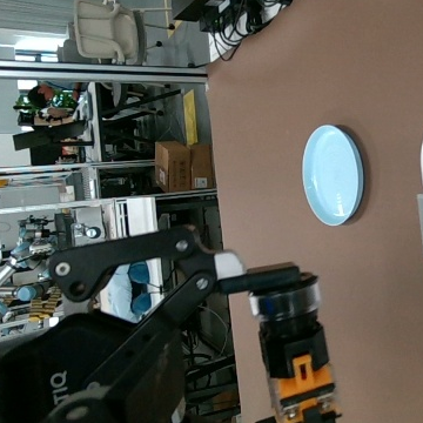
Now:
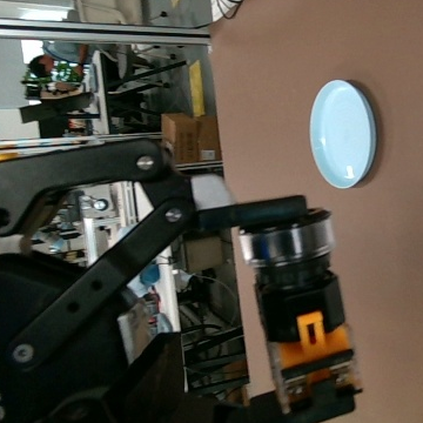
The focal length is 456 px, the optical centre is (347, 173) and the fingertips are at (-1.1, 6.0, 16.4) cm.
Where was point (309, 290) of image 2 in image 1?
[302, 338]
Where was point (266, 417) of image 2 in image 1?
out of view
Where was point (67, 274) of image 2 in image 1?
[123, 328]
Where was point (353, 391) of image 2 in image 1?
[334, 416]
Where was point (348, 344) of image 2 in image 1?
[330, 380]
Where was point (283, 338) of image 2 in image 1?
[282, 375]
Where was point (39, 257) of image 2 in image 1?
[100, 315]
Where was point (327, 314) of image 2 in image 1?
[315, 356]
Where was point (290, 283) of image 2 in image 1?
[287, 333]
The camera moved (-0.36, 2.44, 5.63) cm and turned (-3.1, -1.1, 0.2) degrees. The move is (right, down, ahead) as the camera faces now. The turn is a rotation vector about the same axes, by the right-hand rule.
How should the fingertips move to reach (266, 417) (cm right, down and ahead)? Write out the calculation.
In image 1: out of view, so can't triangulate
Depth by eye ≈ 16.1 cm
Right of the camera = (x - centre x) · depth / focal length = (266 - 347) · 16.1 / 456 = -2.9 cm
Down from the camera = (y - centre y) · depth / focal length = (417 - 173) · 16.1 / 456 = 8.6 cm
Offset = (right, down, depth) - fingertips = (-2.9, 8.6, 16.1) - (-1.1, 6.0, 16.4) = (-1.8, 2.6, -0.3) cm
Would the fingertips close on that exact spot? no
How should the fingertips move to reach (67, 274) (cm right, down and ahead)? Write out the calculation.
In image 1: (123, 328)
Lens distortion: small
Corrected for the turn = (123, 328) rotated by (3.1, 1.1, -0.2) degrees = (138, 300)
Parallax in x = 138 - 67 = 71 px
Pixels from centre = 138 - 347 = -209 px
Depth = (focal length · move right - pixels from centre · move ahead) / parallax = (456 · (-0.36) - (-209) · 5.63) / 71 = (-164.16 - (-1176.67)) / 71 = 1012.51 / 71 = 14.3 cm
Right of the camera = (x - centre x) · depth / focal length = (67 - 347) · 14.3 / 456 = -8.8 cm
Down from the camera = (y - centre y) · depth / focal length = (274 - 173) · 14.3 / 456 = 3.2 cm
Offset = (right, down, depth) - fingertips = (-8.8, 3.2, 14.3) - (-1.1, 6.0, 16.4) = (-7.7, -2.8, -2.1) cm
Would the fingertips close on that exact spot? no
